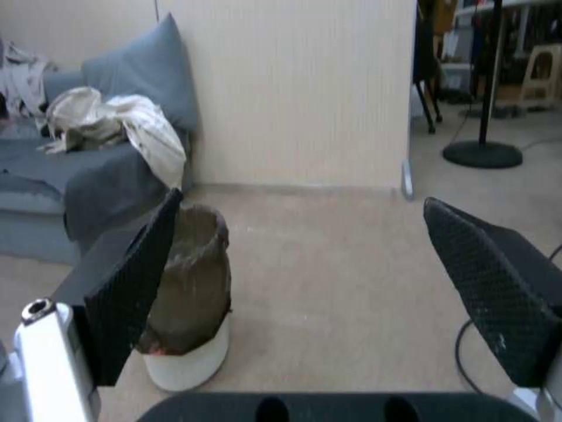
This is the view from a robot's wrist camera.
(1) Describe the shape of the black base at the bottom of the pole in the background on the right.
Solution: The base is a flat, round disc.
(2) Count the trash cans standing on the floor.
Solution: One trash can.
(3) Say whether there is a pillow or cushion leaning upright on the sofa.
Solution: Yes, a blue-grey cushion is leaning upright on the sofa.
(4) How far from the camera would you say point x=468, y=113 is? A rough figure will do. Tell me briefly.
Solution: The distance from the camera to point x=468, y=113 is 2.7 m.
